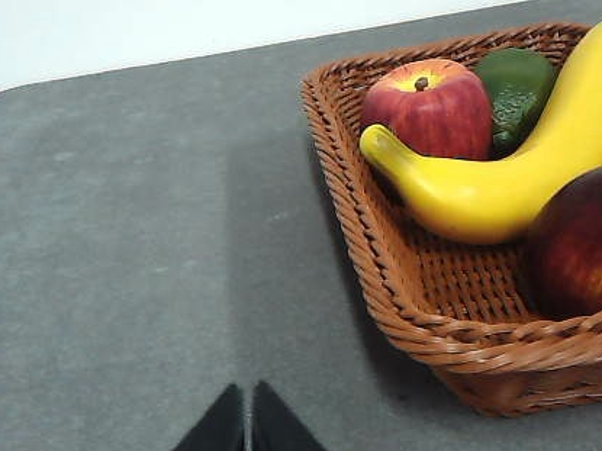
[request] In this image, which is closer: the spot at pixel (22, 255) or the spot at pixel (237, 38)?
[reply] spot at pixel (22, 255)
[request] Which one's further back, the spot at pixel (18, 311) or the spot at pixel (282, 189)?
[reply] spot at pixel (282, 189)
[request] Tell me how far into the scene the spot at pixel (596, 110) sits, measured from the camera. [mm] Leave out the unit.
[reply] 340
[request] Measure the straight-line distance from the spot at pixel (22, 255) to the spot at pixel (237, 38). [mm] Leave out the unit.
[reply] 382
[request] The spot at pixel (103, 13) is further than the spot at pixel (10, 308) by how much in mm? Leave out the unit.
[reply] 311
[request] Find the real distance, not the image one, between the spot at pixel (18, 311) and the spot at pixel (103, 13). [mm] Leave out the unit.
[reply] 412
